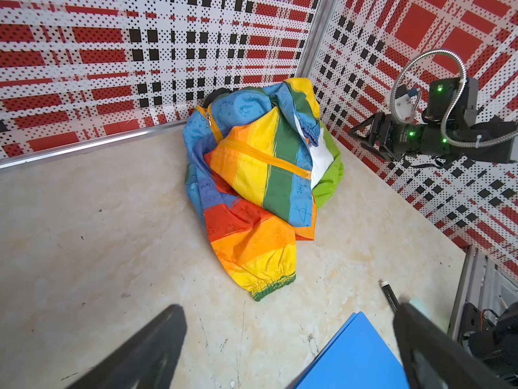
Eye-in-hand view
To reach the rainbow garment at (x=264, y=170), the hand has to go left.
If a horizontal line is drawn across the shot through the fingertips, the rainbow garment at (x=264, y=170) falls above it.
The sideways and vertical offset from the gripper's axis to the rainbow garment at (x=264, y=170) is 0.040 m to the left and 0.063 m down.
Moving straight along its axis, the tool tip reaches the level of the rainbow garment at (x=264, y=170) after 0.323 m.
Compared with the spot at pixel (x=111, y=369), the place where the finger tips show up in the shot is higher.
